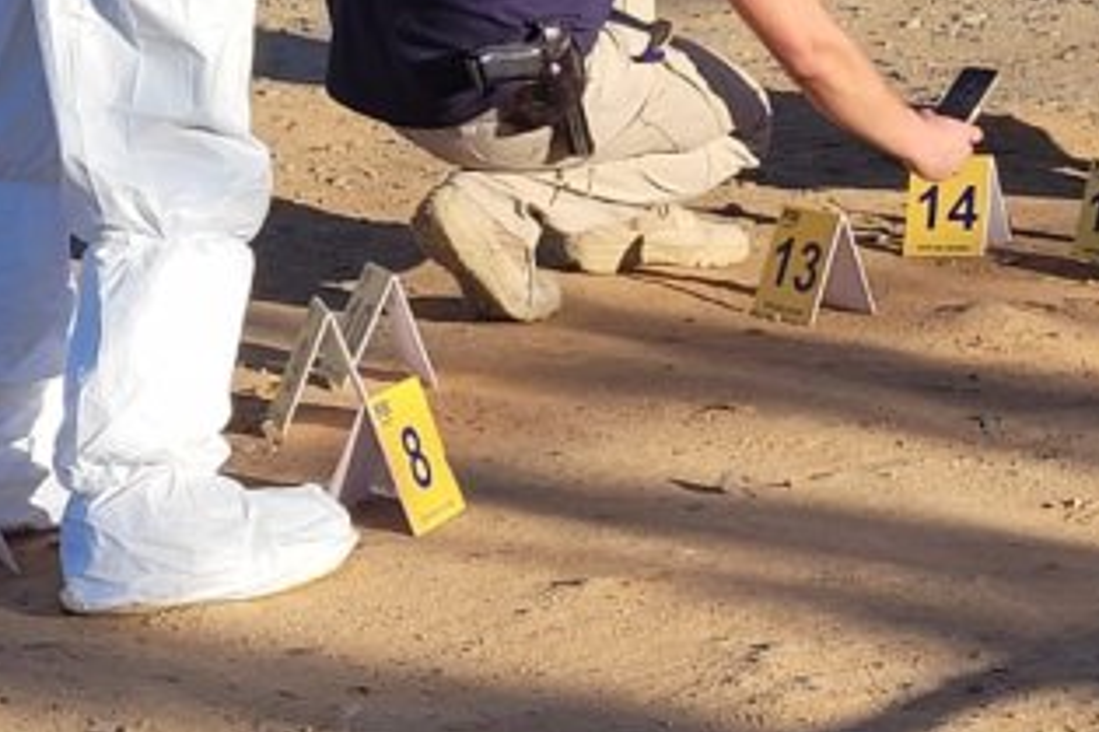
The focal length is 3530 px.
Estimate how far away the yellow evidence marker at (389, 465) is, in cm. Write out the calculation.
Edge pixels: (409, 375), (410, 535)
True size across the view: about 24.0 cm
Apparent size = sqrt((410 - 409)^2 + (535 - 375)^2) = 160 px
Distance from the camera = focal length * true size / apparent size = 3530 * 24.0 / 160 = 529.5 cm
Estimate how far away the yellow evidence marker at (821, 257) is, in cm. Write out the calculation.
Edge pixels: (752, 305), (875, 305)
True size across the view: about 22.2 cm
Apparent size = 875 - 752 = 123 px
Distance from the camera = focal length * true size / apparent size = 3530 * 22.2 / 123 = 637.1 cm
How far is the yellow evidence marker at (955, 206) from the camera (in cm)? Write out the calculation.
Edge pixels: (901, 208), (1006, 208)
True size across the view: about 19.8 cm
Apparent size = 1006 - 901 = 105 px
Distance from the camera = focal length * true size / apparent size = 3530 * 19.8 / 105 = 665.7 cm
